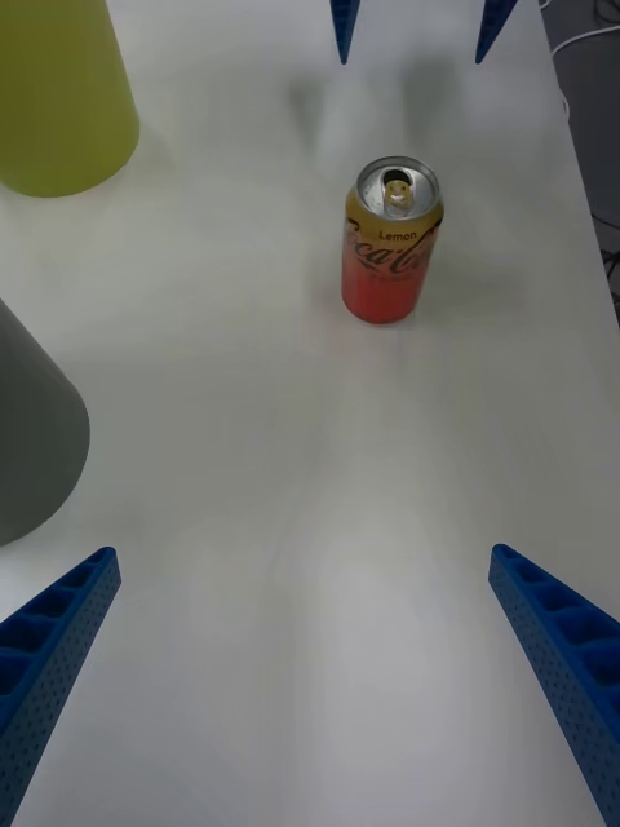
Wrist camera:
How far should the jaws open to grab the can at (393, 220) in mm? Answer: About 60 mm.
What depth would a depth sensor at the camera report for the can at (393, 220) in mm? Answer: About 302 mm.
